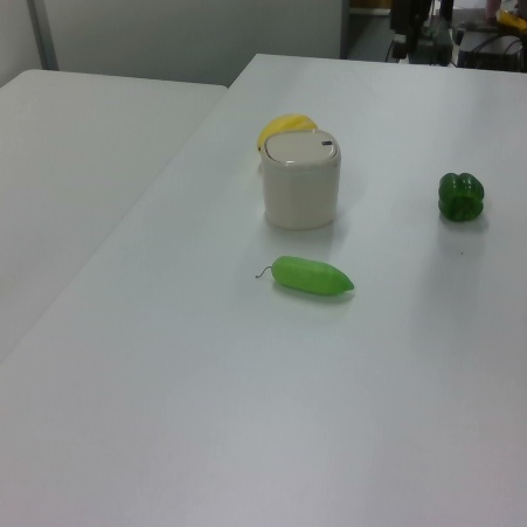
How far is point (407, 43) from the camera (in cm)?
105.5
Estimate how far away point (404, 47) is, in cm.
105.9
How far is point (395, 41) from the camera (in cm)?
105.5
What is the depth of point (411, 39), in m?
1.097
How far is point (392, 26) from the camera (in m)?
1.030
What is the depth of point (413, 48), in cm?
110.2
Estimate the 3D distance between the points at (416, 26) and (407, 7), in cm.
9.5
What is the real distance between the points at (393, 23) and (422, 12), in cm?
7.5
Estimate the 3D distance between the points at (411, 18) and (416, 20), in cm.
5.8
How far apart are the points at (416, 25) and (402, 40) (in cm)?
5.9
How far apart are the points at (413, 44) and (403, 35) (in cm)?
6.2
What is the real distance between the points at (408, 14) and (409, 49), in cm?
10.4
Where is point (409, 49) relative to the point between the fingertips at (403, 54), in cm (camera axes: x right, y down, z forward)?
1.3, -1.1, 1.4
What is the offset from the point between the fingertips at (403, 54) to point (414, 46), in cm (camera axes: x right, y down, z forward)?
1.8, -1.5, 0.8
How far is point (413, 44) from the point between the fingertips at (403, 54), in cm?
2.5
